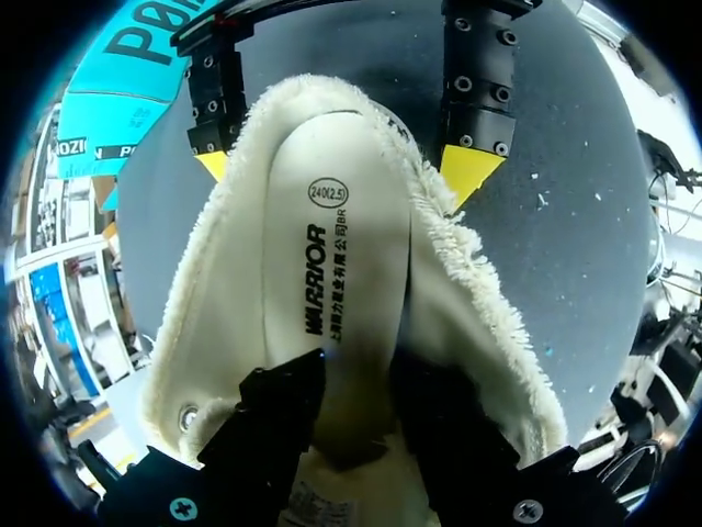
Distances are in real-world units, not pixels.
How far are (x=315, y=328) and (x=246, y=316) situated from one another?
0.034 metres

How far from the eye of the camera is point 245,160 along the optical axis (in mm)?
68

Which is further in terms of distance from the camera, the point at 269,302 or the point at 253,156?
the point at 269,302

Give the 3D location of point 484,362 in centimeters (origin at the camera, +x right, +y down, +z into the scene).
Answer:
(4.0, 2.9, 6.3)

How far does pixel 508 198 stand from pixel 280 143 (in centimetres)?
10.1

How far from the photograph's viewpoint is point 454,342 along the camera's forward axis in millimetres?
79

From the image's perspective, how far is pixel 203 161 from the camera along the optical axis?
0.074 metres

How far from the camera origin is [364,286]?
0.301ft

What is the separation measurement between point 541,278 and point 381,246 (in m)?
0.080

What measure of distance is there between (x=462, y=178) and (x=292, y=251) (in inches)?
2.83

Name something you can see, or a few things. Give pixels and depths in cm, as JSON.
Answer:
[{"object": "white insole", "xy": [330, 265], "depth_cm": 9.3}]

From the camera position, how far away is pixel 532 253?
0.086m

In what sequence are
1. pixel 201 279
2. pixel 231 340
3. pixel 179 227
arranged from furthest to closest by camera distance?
pixel 179 227 > pixel 231 340 > pixel 201 279

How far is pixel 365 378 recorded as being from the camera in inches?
4.02

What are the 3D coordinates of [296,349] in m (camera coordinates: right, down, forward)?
(-0.031, 0.038, 0.106)

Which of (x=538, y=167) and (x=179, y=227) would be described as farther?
(x=179, y=227)

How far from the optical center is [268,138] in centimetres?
7.3

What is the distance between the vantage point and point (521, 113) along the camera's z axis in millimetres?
72
